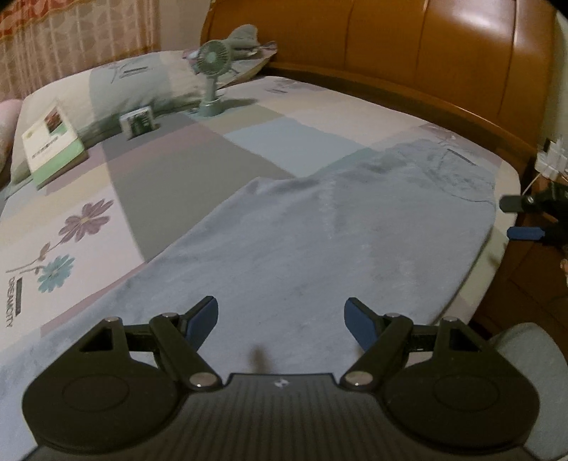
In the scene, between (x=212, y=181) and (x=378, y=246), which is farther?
(x=212, y=181)

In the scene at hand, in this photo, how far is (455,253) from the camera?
0.832 ft

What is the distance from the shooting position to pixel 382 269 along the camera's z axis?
0.254 metres

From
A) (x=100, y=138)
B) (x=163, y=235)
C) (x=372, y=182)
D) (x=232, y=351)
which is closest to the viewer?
(x=232, y=351)

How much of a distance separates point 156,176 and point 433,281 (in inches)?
17.38

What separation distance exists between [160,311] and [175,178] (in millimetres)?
255

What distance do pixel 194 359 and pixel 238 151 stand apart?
1.447 ft

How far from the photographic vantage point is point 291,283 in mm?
250

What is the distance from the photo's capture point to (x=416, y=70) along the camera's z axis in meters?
0.553

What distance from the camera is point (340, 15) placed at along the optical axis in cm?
63.0

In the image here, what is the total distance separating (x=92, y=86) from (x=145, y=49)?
1764 millimetres

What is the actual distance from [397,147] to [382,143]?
96 millimetres

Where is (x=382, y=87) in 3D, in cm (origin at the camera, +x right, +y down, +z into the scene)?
(30.1, -45.2, 65.0)

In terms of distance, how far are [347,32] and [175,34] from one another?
204.8cm

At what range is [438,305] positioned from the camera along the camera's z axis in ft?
0.703

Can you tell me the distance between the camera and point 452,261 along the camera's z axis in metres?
0.247

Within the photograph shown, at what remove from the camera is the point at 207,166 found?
426mm

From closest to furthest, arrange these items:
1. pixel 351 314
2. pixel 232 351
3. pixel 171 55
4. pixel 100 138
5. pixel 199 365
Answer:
pixel 199 365
pixel 351 314
pixel 232 351
pixel 100 138
pixel 171 55

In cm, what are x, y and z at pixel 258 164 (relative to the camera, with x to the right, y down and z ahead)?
(-3.6, -12.3, 42.4)

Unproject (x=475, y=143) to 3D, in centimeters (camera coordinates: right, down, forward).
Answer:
(50.5, -24.9, 51.3)

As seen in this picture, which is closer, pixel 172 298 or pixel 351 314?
pixel 351 314

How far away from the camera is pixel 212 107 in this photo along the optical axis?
2.013ft

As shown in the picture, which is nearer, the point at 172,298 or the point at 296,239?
the point at 172,298
